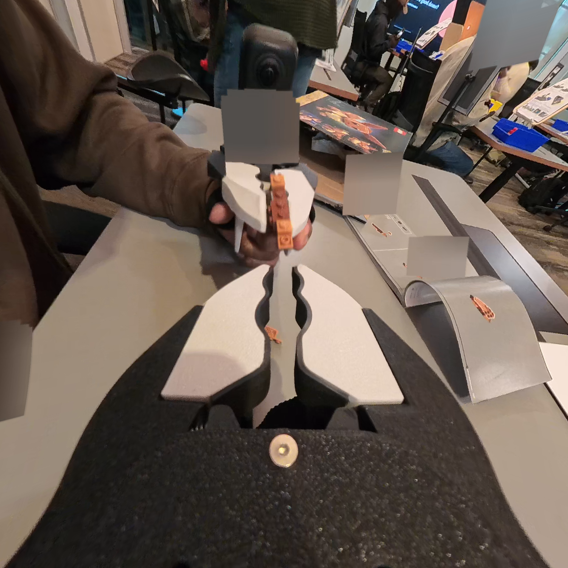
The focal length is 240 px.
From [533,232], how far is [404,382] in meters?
3.911

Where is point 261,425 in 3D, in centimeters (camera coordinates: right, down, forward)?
(-1.8, 11.8, 20.0)

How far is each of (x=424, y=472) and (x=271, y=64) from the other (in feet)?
0.838

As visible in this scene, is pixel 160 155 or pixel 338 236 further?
pixel 338 236

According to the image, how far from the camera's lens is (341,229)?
0.398 metres

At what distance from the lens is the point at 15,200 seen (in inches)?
7.63

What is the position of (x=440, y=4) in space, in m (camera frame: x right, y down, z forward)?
(2.693, -4.796, 4.119)

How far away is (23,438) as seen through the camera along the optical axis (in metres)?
0.161

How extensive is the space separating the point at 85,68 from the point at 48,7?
3005mm

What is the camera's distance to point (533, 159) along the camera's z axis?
5.690 feet

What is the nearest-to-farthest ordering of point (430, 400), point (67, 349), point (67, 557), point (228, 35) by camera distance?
point (67, 557) → point (430, 400) → point (67, 349) → point (228, 35)

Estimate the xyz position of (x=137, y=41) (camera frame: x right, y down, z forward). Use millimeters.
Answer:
(-2004, -3319, 3279)

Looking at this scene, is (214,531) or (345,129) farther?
(345,129)

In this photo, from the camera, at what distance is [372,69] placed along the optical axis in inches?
131.13

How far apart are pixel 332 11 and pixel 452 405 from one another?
3.835ft

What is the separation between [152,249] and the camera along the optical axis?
0.280 metres

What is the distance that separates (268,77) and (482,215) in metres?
0.618

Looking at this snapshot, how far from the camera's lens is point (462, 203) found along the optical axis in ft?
1.933

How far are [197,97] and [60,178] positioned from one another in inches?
9.89

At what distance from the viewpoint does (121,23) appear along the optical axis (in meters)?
2.778

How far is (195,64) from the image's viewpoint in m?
1.551

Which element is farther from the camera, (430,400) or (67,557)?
(430,400)

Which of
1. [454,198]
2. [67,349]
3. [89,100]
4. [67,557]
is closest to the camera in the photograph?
[67,557]
